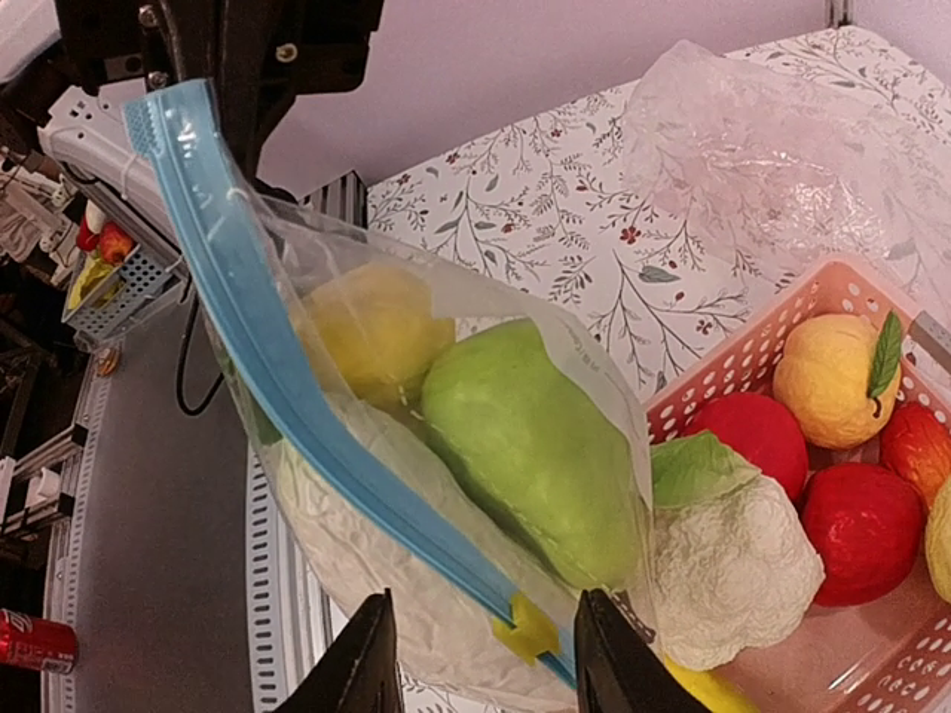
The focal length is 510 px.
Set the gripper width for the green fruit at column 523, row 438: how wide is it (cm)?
4.2 cm
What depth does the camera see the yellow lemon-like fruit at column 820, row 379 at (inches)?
Somewhere near 8.7 in.
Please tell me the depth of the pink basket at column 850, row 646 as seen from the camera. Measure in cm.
19.8 cm from the camera.
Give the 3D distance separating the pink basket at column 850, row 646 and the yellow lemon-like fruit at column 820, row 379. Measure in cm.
It comes to 15.7 cm.
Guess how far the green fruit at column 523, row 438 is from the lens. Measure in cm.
Close to 13.0 cm.
